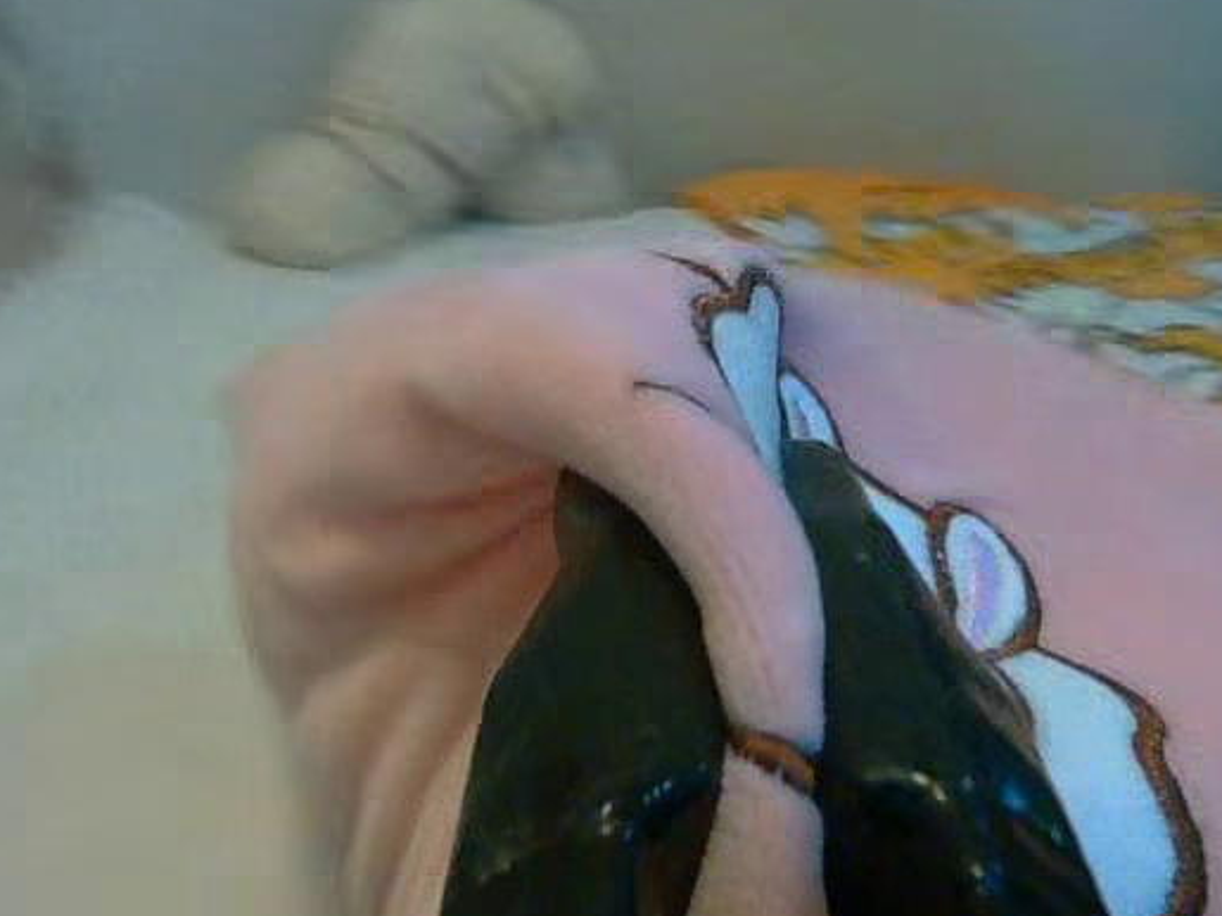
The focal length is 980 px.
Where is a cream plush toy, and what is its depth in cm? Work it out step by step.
Pixel: (461, 107)
Opposite edges: (258, 147), (598, 82)
Span in pixels = √((598 − 258)² + (147 − 82)²) = 346 px
Real span ≈ 36.6 cm
Depth = focal length × real span / span in pixels = 980 × 36.6 / 346 = 103.7 cm
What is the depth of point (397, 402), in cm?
10.0
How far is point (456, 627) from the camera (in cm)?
12.7
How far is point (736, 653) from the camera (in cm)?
6.0
